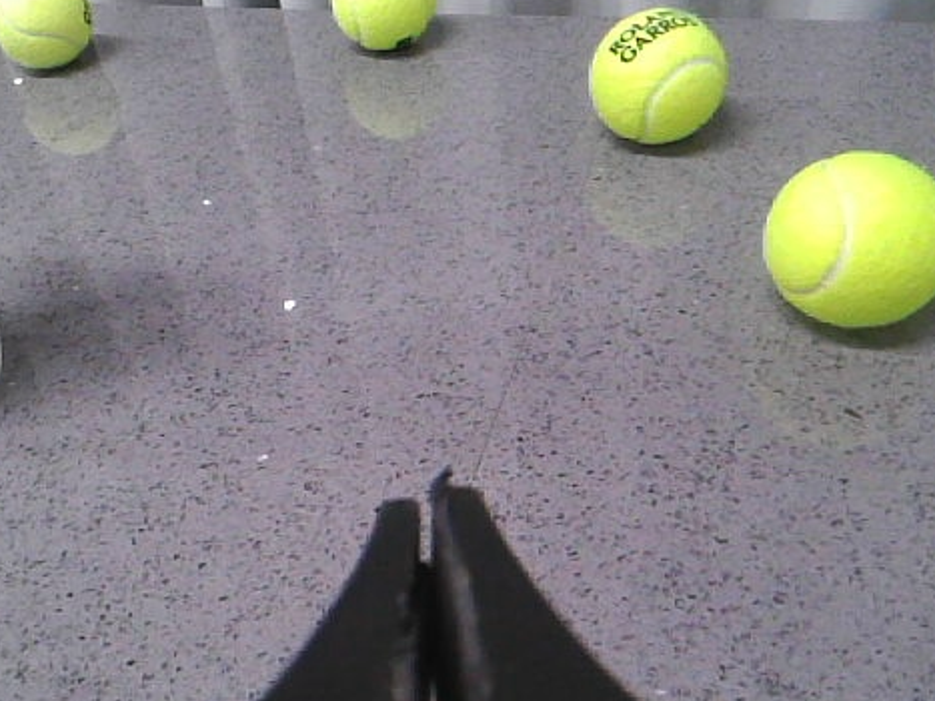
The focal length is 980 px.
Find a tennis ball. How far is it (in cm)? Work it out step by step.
Location: (863, 229)
Opposite edges: (860, 151), (860, 327)
Size in the image = 327 - 151 = 176 px
Physical size ≈ 6.4 cm
Distance = focal length * physical size / size in the image = 980 * 6.4 / 176 = 35.6 cm
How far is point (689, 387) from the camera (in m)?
0.359
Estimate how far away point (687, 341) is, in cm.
38.0
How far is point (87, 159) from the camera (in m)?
0.564
